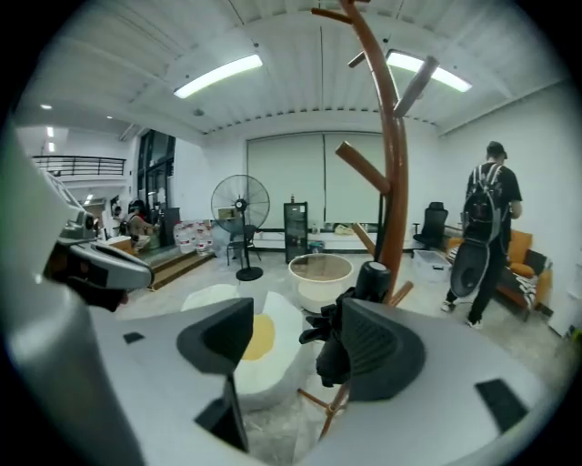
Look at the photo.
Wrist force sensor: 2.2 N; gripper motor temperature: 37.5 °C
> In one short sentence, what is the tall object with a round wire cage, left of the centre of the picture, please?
It is a black standing fan.
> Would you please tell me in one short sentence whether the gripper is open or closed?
The gripper is open.
> Depth estimate for point x=189, y=178, please. Give it in m. Round it.
Approximately 3.0 m.
> Determine the distance from the spot seen at x=320, y=274 to the standing fan seen at x=241, y=205. Give it in m. Round it.
Close to 1.3 m.
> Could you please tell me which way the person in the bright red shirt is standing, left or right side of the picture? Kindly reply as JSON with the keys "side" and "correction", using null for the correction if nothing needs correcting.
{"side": "right", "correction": "The person's shirt is black, not bright red."}
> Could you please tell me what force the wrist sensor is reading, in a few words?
2.2 N
